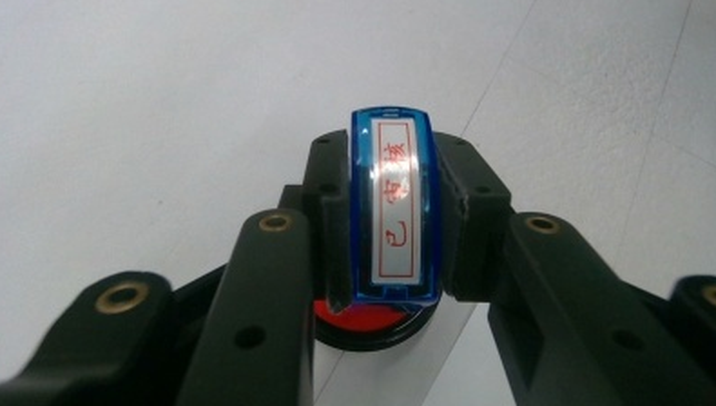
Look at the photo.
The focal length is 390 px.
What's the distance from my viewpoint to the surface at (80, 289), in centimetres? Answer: That's 15.0 centimeters.
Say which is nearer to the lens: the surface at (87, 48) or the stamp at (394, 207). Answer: The stamp at (394, 207) is in front.
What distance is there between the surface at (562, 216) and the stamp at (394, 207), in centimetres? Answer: The distance is about 13.6 centimeters.
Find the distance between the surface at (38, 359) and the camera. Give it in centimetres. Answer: It's 5.0 centimeters away.
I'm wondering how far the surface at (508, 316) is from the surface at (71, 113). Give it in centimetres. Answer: Looks like 19.8 centimeters.
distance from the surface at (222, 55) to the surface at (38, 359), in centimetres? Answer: roughly 18.0 centimeters
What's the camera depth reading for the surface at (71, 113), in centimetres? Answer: It's roughly 17.7 centimeters from the lens.
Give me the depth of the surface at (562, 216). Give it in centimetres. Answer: About 18.8 centimeters.
